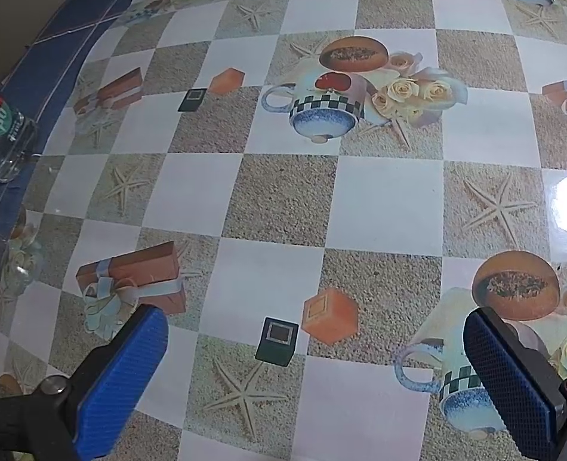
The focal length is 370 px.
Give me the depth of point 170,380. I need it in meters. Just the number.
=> 0.21
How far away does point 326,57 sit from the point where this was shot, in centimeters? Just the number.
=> 27
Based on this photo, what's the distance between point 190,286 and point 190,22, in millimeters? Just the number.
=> 272
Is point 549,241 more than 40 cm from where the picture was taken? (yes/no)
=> no
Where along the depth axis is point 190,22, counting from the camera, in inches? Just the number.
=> 13
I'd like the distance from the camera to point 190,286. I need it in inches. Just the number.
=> 9
